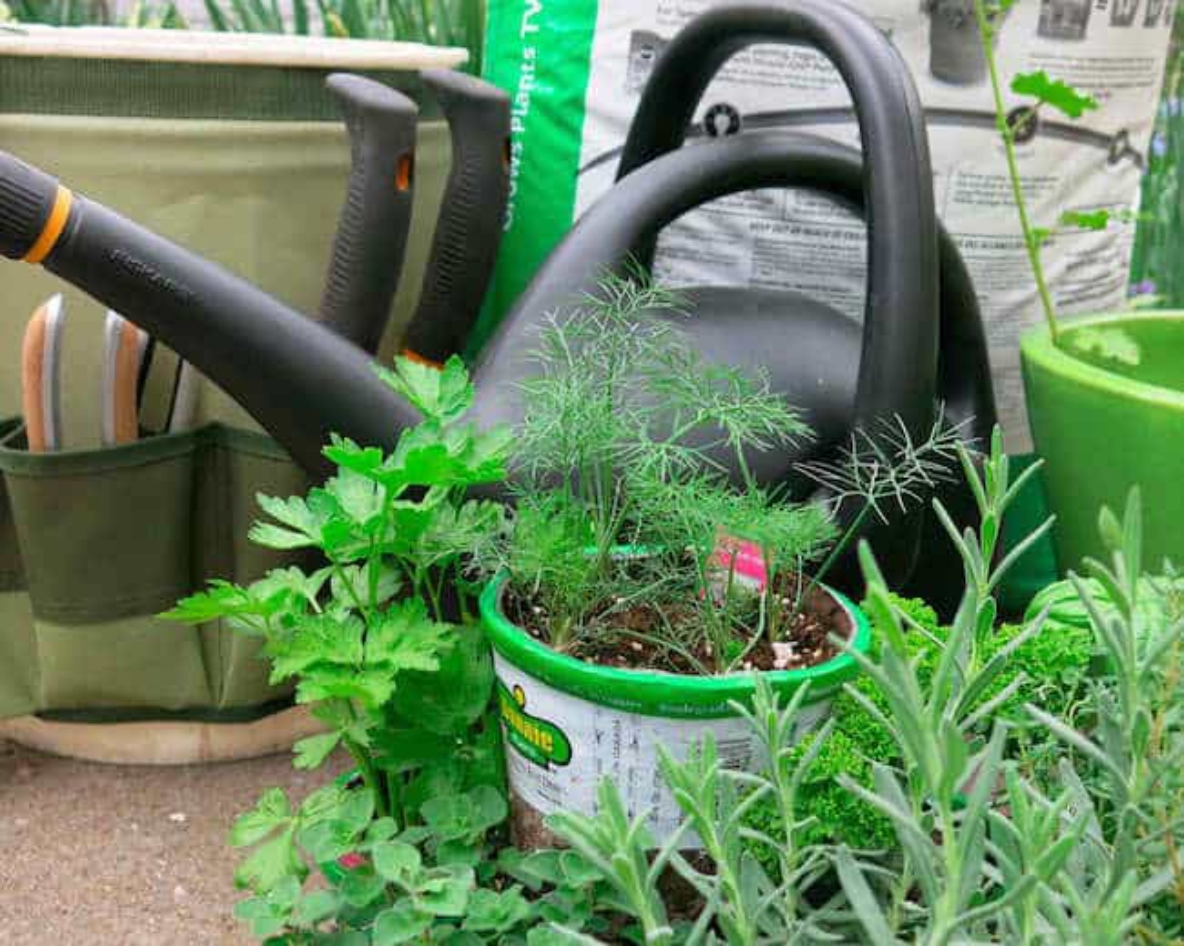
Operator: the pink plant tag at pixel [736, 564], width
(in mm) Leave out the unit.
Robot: 20
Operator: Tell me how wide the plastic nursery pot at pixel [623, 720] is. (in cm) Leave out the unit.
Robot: 10.7
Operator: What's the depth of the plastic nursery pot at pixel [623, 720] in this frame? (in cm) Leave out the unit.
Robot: 58.4
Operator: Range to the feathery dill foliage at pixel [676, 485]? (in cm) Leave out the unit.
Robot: 59.7
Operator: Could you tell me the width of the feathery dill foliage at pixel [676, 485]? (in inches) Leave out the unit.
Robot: 4.3
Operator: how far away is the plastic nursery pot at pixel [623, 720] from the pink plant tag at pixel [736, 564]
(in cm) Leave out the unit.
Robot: 7.8
